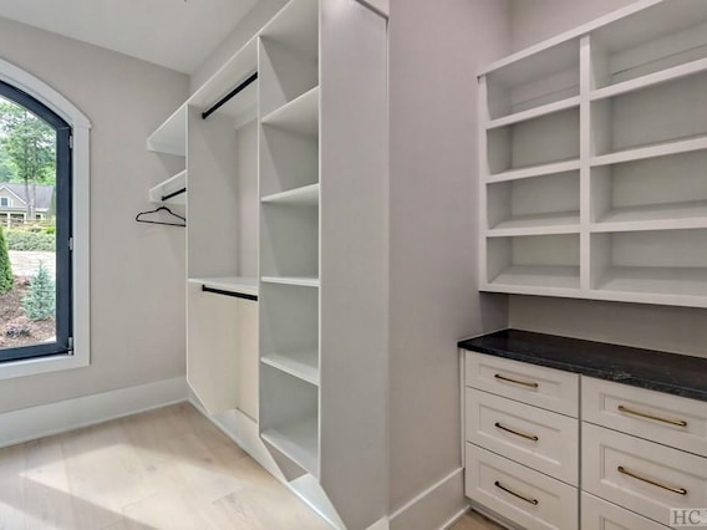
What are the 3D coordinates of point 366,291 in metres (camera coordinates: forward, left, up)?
(1.42, -0.05, -0.10)

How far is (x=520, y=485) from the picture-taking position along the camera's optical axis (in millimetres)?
1611

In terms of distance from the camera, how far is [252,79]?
1.83 m

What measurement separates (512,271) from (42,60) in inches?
134

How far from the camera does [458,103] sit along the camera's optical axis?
1797 mm

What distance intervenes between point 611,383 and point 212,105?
7.95 feet

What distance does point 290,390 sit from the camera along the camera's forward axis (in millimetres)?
1627

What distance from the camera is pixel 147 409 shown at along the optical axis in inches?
117

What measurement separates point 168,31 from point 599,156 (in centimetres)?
281

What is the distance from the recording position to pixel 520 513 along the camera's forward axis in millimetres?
1603

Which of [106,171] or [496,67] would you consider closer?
[496,67]

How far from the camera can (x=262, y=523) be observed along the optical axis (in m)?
1.75

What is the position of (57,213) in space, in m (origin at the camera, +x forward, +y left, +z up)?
(2.72, 2.16, 0.38)

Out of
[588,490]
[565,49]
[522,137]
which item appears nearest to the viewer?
[588,490]

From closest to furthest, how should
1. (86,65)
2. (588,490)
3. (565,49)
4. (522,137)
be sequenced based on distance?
(588,490)
(565,49)
(522,137)
(86,65)

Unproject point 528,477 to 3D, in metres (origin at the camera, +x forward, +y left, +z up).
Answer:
(1.59, -0.75, -0.90)

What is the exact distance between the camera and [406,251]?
61.7 inches

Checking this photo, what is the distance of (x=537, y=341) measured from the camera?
1.82 metres

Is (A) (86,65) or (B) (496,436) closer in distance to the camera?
(B) (496,436)

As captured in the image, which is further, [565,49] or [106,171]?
[106,171]

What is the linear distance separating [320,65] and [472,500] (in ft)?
6.57

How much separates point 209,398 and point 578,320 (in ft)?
7.10

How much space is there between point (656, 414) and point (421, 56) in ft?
5.40
